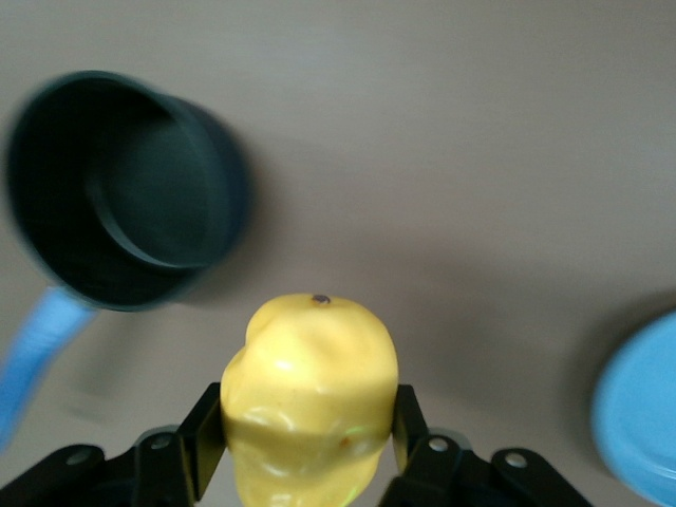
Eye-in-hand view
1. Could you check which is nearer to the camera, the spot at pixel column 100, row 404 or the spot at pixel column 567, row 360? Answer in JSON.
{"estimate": "spot at pixel column 567, row 360"}
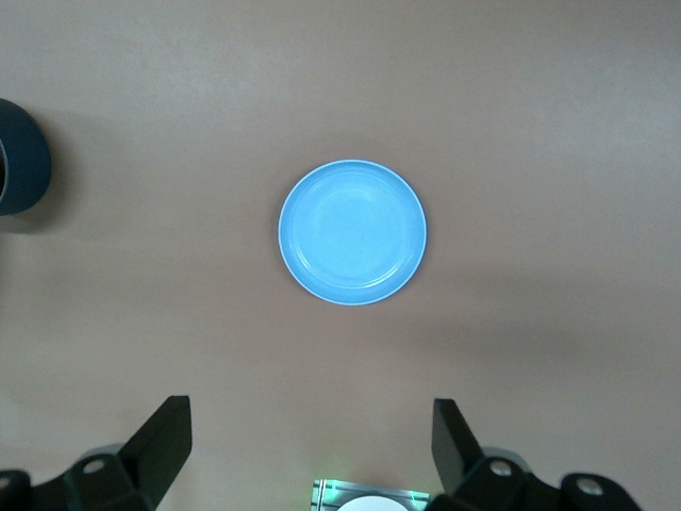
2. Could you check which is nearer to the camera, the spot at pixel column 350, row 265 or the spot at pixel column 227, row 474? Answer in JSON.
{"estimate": "spot at pixel column 350, row 265"}
